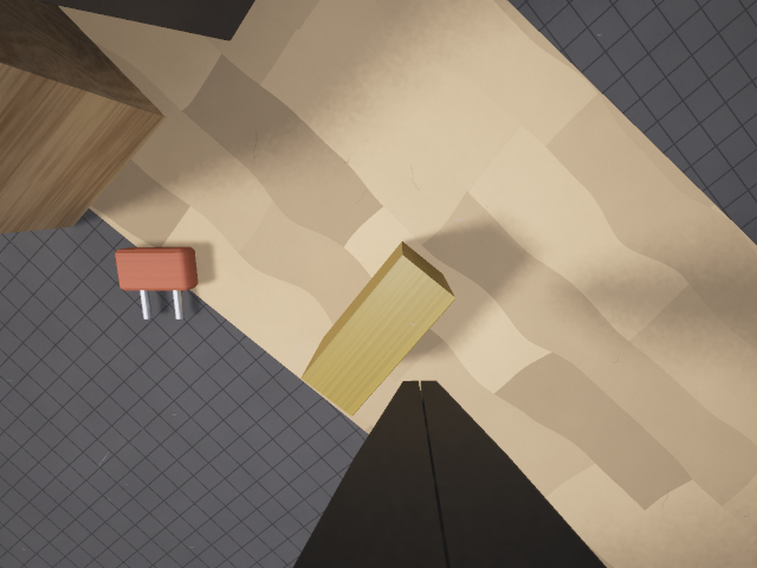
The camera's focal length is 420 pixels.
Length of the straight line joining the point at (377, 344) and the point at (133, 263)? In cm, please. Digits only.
14.4
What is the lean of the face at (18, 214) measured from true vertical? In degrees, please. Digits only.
0
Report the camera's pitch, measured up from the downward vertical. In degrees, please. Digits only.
12
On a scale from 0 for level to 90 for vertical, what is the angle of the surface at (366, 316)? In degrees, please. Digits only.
0
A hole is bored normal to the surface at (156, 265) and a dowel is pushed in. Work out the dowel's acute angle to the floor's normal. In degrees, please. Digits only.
0
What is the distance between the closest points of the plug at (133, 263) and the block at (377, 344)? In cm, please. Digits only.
7.7
